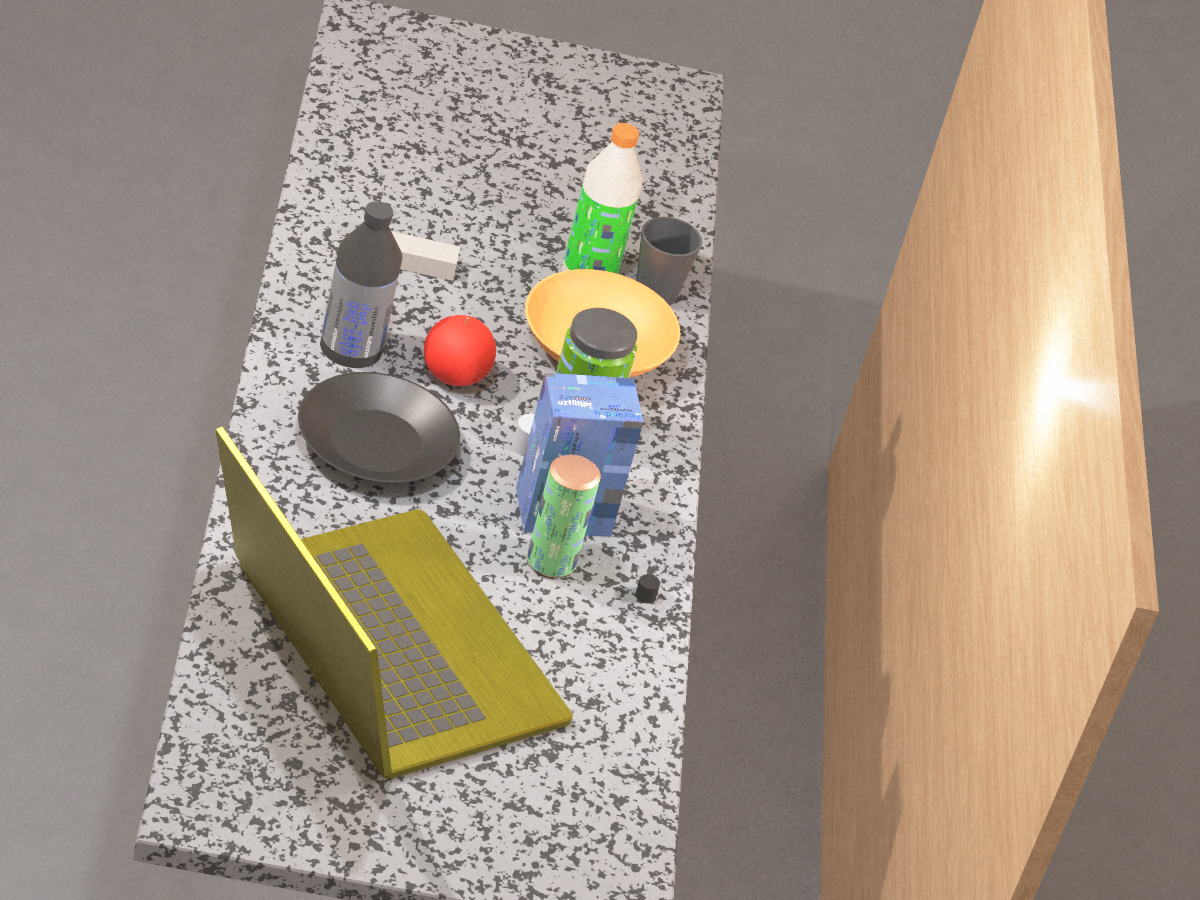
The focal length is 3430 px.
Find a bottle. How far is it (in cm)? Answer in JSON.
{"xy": [606, 205], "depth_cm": 389.2}
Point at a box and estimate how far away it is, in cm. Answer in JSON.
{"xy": [587, 432], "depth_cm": 355.8}
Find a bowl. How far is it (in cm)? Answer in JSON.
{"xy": [602, 291], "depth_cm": 393.8}
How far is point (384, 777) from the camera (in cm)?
333.9
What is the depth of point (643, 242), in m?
3.93
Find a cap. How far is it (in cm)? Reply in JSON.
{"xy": [647, 588], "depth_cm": 358.7}
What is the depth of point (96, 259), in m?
4.80
